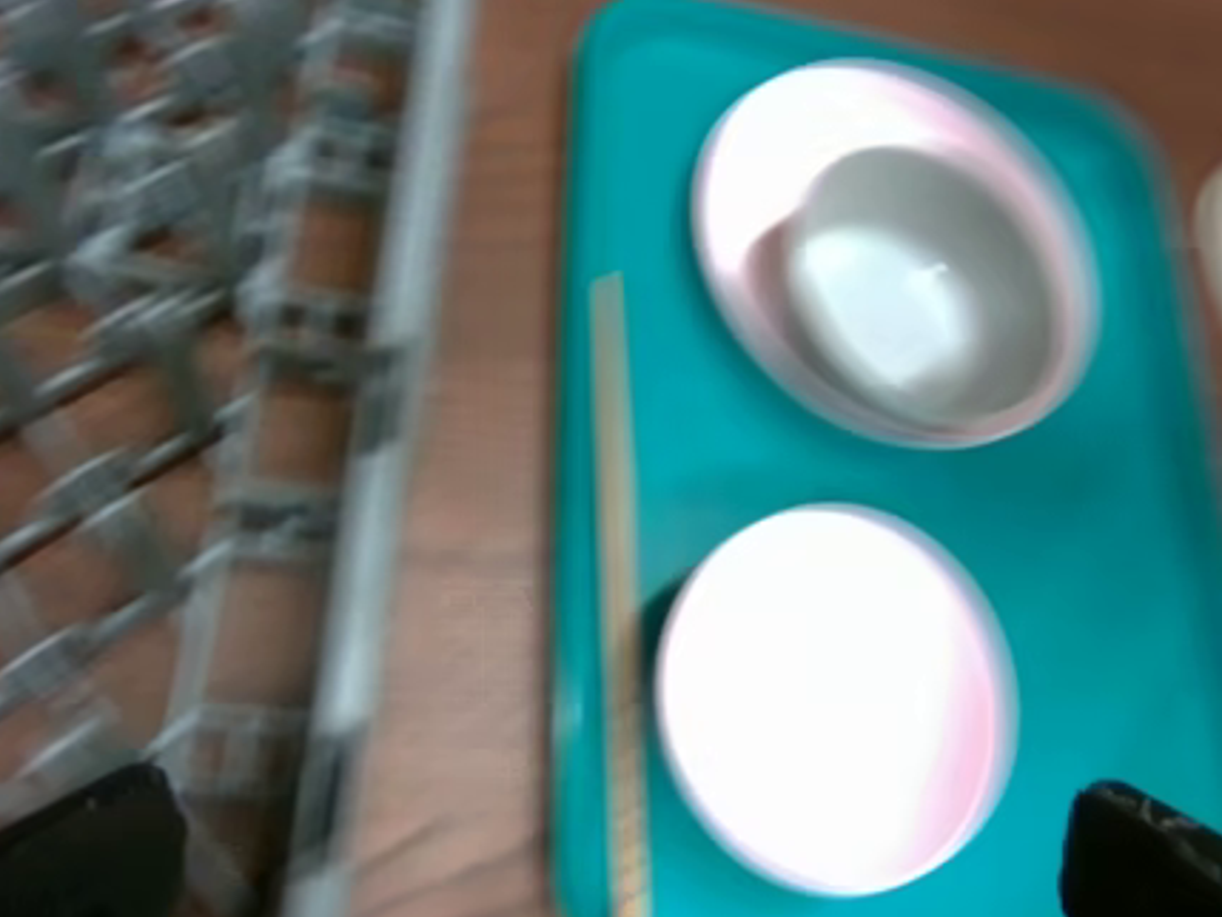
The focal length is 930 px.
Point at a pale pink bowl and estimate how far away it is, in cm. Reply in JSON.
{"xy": [833, 696], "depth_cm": 31.0}
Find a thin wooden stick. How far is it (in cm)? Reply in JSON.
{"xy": [619, 602], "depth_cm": 32.7}
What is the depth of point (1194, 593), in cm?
40.9
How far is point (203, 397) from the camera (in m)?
0.271
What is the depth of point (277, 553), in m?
0.291
